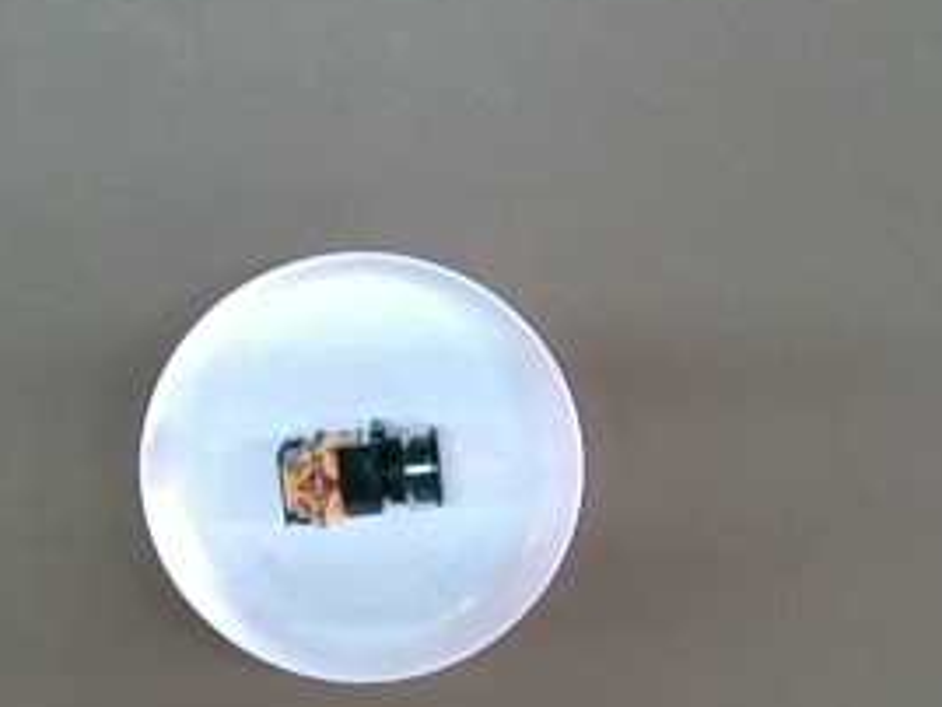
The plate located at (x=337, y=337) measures 7.3 inches across.
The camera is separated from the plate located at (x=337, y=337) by 22.4 inches.
